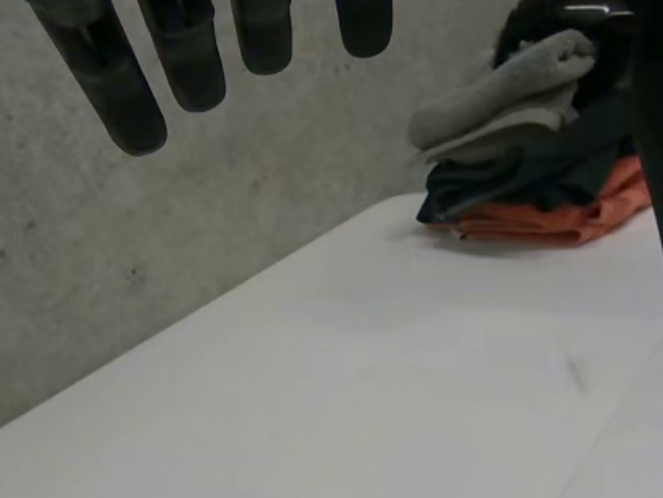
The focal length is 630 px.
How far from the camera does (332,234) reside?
35.82 inches

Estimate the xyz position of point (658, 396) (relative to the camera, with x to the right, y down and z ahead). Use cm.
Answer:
(19.3, 8.7, 35.1)

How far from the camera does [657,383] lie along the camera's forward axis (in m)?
0.362

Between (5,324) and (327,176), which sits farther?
(327,176)

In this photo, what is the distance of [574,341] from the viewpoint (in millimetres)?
434

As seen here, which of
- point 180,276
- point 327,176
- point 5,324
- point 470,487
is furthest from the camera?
point 327,176

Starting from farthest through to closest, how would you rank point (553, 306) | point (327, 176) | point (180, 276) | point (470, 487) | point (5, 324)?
point (327, 176) → point (180, 276) → point (5, 324) → point (553, 306) → point (470, 487)

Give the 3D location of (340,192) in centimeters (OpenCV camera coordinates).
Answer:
(1.4, -8.3, 95.5)

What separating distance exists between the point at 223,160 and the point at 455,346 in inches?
17.48

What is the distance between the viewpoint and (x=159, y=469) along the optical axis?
455 mm

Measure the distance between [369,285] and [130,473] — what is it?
30.4 cm

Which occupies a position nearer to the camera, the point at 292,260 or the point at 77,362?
the point at 77,362

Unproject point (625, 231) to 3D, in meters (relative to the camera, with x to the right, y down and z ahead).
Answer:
(0.280, -0.017, 0.579)

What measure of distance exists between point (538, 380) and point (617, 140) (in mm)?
282

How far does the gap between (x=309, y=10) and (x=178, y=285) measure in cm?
43.3

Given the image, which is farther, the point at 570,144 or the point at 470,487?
the point at 570,144

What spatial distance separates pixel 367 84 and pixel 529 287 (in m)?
0.550

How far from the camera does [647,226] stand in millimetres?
574

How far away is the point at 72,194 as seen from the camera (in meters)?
0.688

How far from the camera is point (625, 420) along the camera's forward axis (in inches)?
13.45

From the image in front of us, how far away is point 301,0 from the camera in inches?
35.52

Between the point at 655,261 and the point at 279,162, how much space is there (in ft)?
1.702

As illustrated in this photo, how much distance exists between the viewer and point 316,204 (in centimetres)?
92.2
